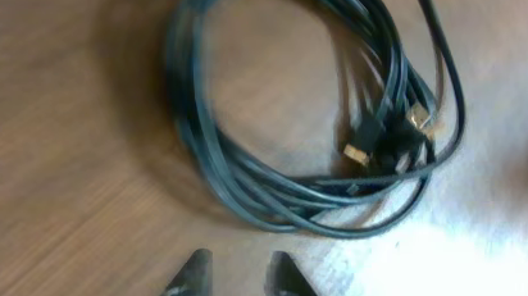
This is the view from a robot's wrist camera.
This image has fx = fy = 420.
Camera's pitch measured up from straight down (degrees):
29
